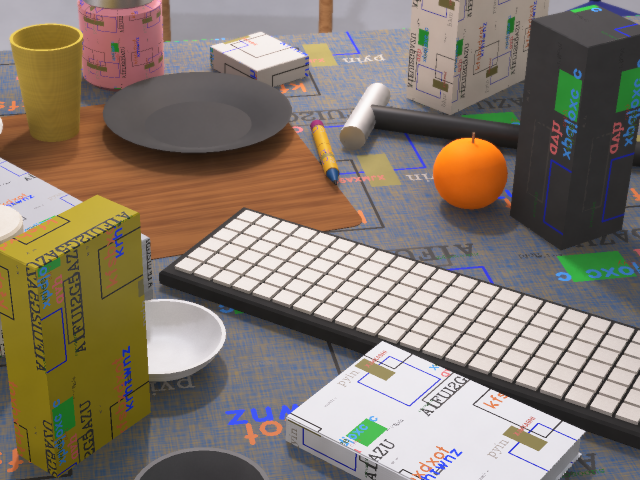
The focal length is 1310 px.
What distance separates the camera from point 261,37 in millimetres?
1496

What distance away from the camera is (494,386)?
963mm

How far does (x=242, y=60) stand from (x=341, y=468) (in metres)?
0.652

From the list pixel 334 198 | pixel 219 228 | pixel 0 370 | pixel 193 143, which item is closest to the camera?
pixel 0 370

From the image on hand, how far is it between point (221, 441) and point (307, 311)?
6.03 inches

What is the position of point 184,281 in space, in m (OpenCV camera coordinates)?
(-0.111, 0.034, 1.077)

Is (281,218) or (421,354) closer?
(421,354)

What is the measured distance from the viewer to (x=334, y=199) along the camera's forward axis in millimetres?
1227

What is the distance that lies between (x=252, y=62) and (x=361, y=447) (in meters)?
0.648

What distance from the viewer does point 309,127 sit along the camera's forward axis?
1359mm

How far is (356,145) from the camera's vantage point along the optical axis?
51.70 inches

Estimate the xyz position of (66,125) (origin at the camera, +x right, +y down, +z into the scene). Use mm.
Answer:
(-253, -114, 1311)

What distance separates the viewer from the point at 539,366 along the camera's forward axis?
38.51 inches

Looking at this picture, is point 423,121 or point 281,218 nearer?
point 281,218

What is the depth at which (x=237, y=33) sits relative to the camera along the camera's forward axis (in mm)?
3390

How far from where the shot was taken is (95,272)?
0.847m

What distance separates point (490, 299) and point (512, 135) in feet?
0.975

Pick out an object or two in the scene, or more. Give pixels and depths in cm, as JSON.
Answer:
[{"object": "keyboard", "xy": [422, 317], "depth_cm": 103.1}]
